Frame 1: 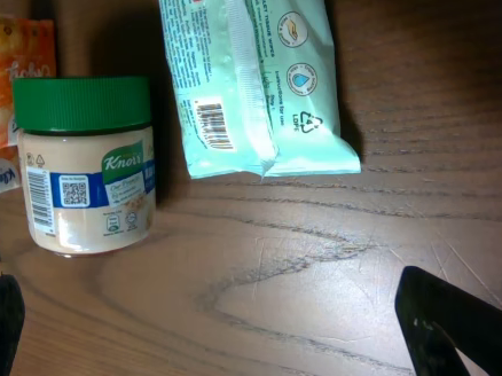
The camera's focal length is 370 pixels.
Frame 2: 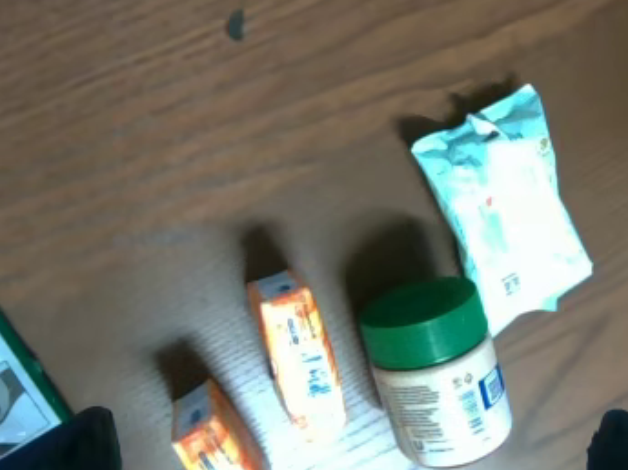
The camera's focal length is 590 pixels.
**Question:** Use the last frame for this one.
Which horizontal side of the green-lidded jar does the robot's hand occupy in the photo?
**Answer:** Left.

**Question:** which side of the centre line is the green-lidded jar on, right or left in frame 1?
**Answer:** Left.

